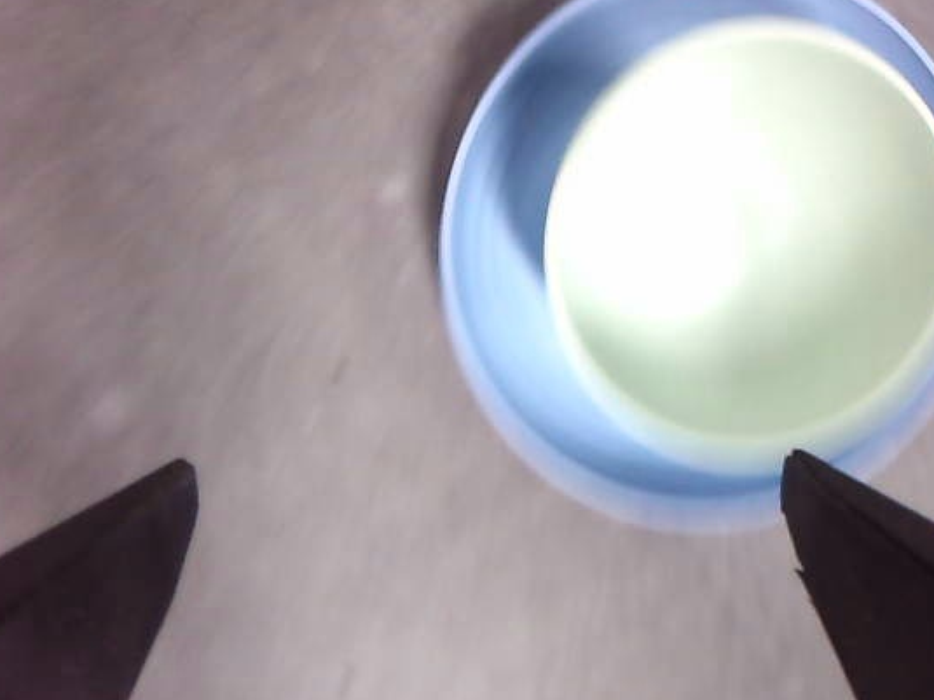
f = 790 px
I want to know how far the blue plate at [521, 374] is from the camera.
28.6 cm
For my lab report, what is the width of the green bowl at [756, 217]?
13.5 cm
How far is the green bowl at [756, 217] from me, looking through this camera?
29.8 cm
